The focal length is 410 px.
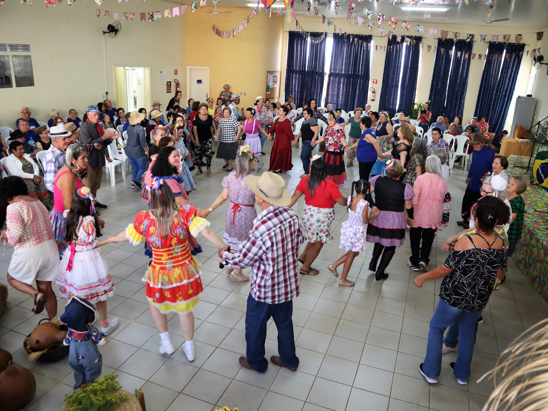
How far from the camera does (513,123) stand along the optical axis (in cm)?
1334

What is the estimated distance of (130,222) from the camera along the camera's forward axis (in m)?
6.37

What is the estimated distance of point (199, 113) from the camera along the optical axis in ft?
29.1

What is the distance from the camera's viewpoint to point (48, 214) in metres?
4.44

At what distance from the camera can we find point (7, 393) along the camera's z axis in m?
2.85

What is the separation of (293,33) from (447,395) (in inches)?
615

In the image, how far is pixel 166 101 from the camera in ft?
43.7

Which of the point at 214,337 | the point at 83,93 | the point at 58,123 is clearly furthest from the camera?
the point at 83,93

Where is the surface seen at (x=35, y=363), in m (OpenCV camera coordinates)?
(-1.95, 1.30, 3.42)

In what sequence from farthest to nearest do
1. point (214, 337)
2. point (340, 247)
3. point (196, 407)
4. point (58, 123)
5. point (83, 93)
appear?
point (83, 93) > point (58, 123) > point (340, 247) > point (214, 337) > point (196, 407)

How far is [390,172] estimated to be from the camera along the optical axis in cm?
451

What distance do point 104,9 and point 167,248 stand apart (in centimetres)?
948

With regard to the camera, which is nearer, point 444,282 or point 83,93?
point 444,282

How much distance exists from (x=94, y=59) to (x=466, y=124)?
13092 millimetres

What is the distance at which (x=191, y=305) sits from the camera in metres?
3.30

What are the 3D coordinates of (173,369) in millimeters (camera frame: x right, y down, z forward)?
(-825, 1349, 3410)

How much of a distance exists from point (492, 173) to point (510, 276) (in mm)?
1454

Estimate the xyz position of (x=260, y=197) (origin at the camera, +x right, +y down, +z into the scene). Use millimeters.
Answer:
(-96, -54, 2974)

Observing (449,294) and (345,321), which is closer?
(449,294)

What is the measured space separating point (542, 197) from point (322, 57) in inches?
458

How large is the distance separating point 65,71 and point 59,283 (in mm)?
7704

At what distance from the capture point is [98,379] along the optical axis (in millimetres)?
2784
